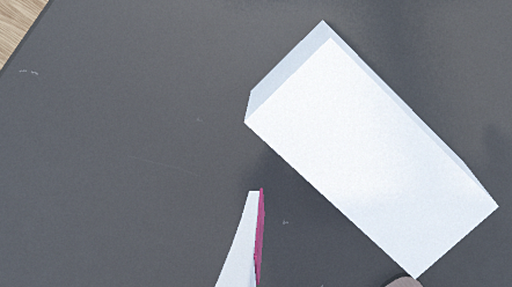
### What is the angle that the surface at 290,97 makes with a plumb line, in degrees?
90

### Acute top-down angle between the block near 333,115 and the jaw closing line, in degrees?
47

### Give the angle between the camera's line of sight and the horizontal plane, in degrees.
70

